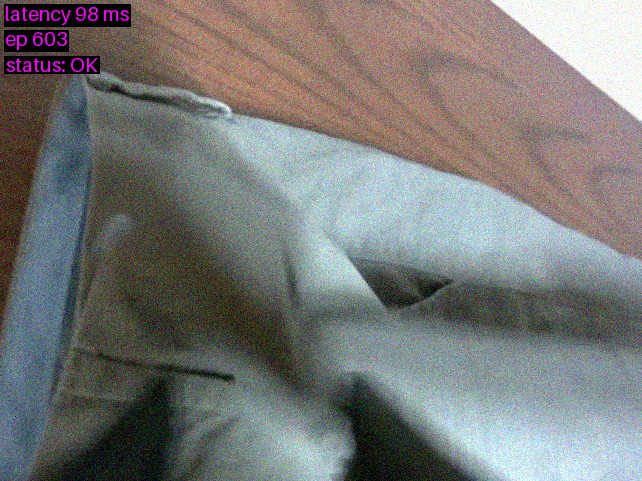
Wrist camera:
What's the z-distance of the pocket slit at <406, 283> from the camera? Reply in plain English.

It's 233 millimetres away.

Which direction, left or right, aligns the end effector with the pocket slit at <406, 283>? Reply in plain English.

From what I can see, right.

